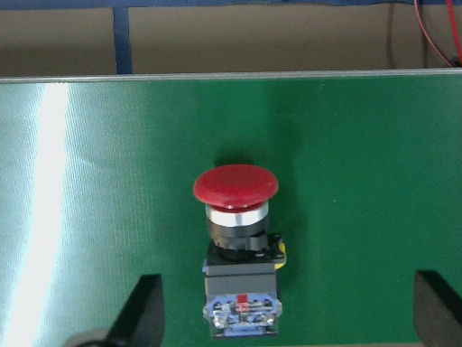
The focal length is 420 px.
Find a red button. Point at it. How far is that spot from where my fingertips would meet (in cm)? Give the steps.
Where the fingertips would meet: pixel (285, 281), depth ≈ 16.0 cm
Red button: pixel (231, 188), depth ≈ 18.6 cm
Forward = object depth - fingertip depth = 18.6 - 16.0 = 2.6 cm
Right of the fingertips ≈ -2.2 cm
Down from the fingertips ≈ -3.2 cm
Straight-line distance = √(forward² + right² + down²) = √(2.6² + (-2.2)² + (-3.2)²) = 4.7 cm
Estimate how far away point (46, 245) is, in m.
0.21
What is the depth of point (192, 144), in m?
0.21
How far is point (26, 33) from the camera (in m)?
0.26
